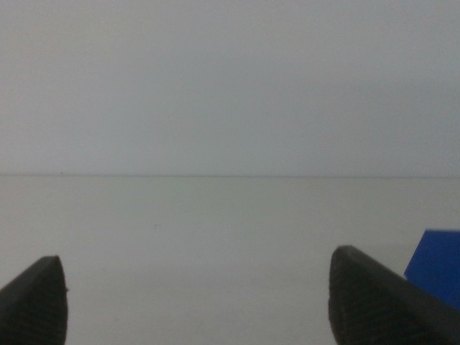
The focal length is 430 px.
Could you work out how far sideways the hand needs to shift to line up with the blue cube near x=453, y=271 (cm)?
Right 20 centimeters.
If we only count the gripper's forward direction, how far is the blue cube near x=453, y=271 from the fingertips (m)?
About 0.18 meters.
